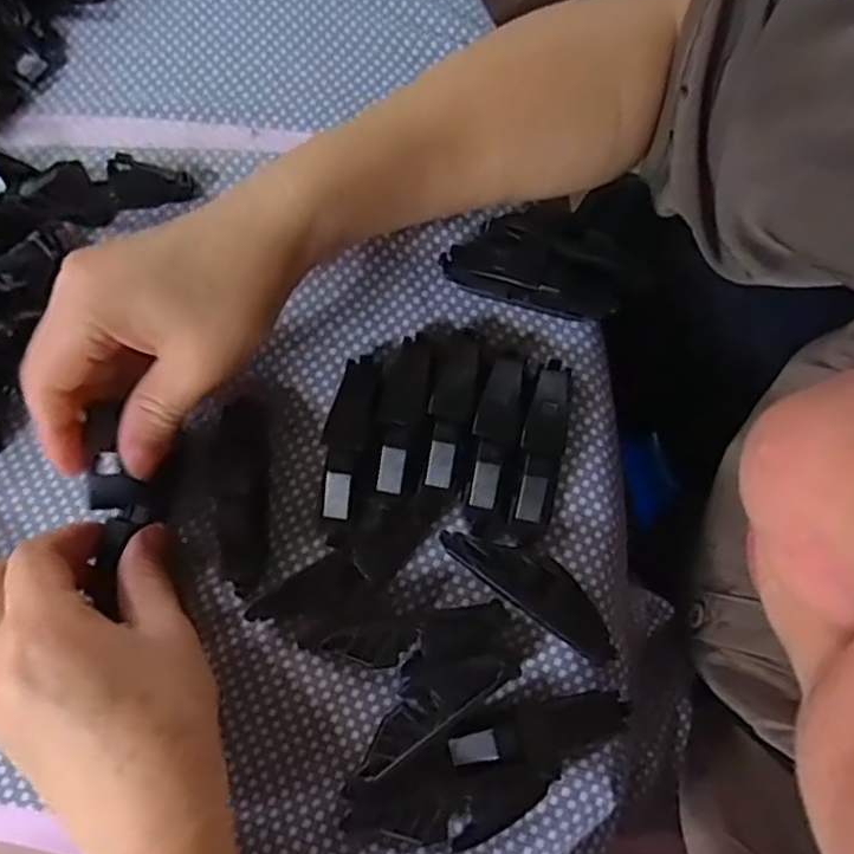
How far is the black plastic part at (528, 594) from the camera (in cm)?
28.5
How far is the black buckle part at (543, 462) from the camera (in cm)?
29.9
